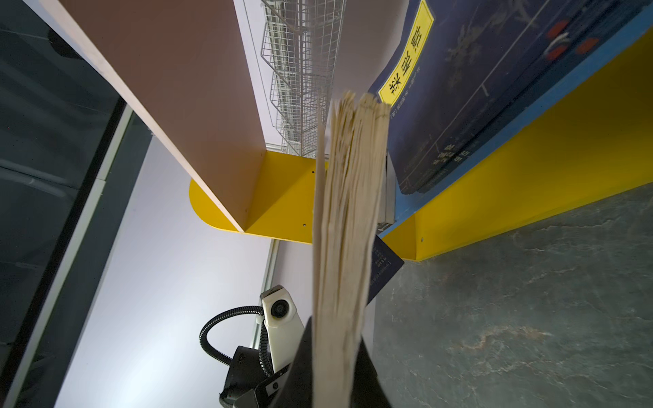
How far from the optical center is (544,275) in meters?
0.25

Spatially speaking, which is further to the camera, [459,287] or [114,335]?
[114,335]

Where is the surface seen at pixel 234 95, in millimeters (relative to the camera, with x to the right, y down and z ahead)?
(-140, -138, 333)

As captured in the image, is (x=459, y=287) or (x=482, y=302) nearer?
(x=482, y=302)

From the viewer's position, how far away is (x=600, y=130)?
20.7cm

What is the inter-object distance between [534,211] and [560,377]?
15.1cm

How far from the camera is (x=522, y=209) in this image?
27.3 cm

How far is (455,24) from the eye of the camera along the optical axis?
0.15m

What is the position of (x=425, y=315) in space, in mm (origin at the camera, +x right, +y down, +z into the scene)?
(194, 226, 466)

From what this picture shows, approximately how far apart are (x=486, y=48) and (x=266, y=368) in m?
0.37

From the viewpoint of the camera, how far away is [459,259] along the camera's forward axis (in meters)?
0.39

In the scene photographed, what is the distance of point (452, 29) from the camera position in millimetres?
151

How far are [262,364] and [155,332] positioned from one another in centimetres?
69.0

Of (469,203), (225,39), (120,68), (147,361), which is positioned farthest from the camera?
(147,361)

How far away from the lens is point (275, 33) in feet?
1.42

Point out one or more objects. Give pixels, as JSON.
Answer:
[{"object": "page block", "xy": [346, 247]}]

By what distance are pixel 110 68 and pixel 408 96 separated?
225 millimetres

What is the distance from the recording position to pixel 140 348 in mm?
733
